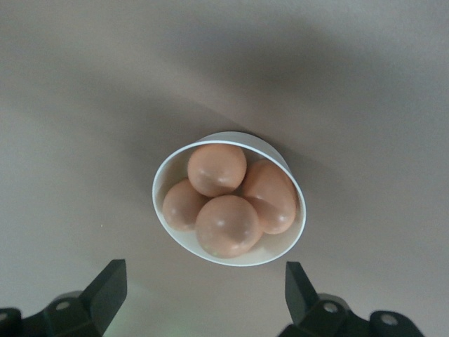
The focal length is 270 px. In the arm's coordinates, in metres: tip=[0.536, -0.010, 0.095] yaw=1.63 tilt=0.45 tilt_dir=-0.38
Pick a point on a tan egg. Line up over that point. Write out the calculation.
Tan egg: at (228, 229)
Spot straight below the gripper: (215, 244)
Offset right in the image ≈ 0.009 m
Offset up in the image ≈ 0.012 m
Image right, in the arm's axes = (cos(yaw), sin(yaw)) = (cos(1.63), sin(1.63)) = (-0.059, 0.998)
Image up, in the arm's axes = (-sin(yaw), cos(yaw)) = (-0.998, -0.059)
Move = offset right × image right + offset up × image up = 0.009 × (-0.059, 0.998) + 0.012 × (-0.998, -0.059) = (-0.013, 0.008) m
Target = tip + move = (0.536, -0.010) + (-0.013, 0.008) = (0.523, -0.002) m
Distance to move = √((-0.013)² + 0.008²) = 0.015 m
Lined up before the move (within 0.02 m)? 0.015 < 0.02, so yes
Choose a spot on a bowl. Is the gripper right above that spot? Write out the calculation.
Bowl: at (270, 247)
Spot straight below the gripper: (215, 244)
Offset right in the image ≈ 0.038 m
Offset up in the image ≈ -0.038 m
Image right, in the arm's axes = (cos(yaw), sin(yaw)) = (cos(1.63), sin(1.63)) = (-0.059, 0.998)
Image up, in the arm's axes = (-sin(yaw), cos(yaw)) = (-0.998, -0.059)
Move = offset right × image right + offset up × image up = 0.038 × (-0.059, 0.998) + (-0.038) × (-0.998, -0.059) = (0.036, 0.040) m
Target = tip + move = (0.536, -0.010) + (0.036, 0.040) = (0.572, 0.030) m
Distance to move = √(0.036² + 0.040²) = 0.054 m
Lined up (within 0.02 m)? 0.054 ≥ 0.02, so no
